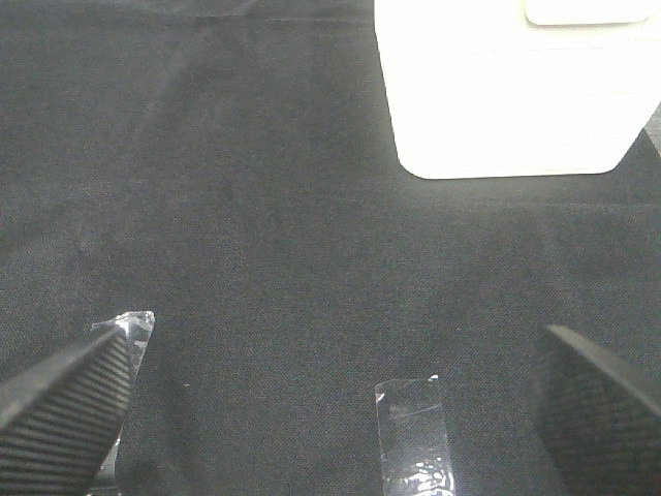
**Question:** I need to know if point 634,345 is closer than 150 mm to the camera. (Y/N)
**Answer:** N

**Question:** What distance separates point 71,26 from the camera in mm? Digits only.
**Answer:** 626

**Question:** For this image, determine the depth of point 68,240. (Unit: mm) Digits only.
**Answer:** 431

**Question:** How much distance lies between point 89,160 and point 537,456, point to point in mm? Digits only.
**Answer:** 442

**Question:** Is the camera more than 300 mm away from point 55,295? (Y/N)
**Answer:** Y

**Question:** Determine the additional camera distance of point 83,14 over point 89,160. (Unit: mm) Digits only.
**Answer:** 155

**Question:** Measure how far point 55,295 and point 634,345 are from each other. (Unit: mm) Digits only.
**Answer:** 433

